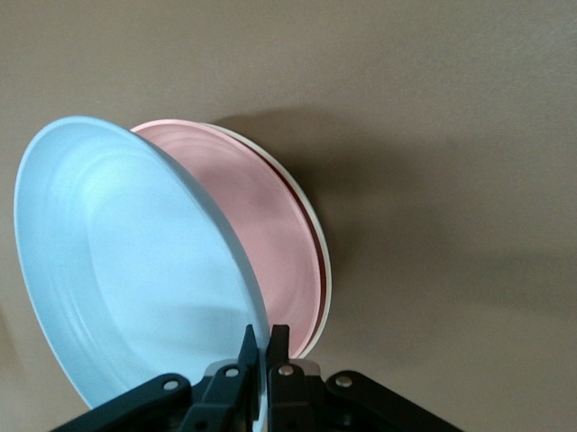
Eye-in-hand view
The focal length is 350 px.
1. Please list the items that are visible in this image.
Three plates and a black gripper.
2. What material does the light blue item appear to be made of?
It appears to be plastic.
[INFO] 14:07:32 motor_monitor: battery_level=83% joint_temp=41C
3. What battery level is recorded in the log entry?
83%
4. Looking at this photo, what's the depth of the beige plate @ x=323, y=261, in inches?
8.4 in.
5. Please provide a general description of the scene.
A black gripper extends from the bottom of the view, with its jaws at the edge of a light blue plate. A pink plate and an off-white plate are partly hidden behind the blue one. The background is a plain beige-grey surface on which a soft shadow falls to the right of the plates.
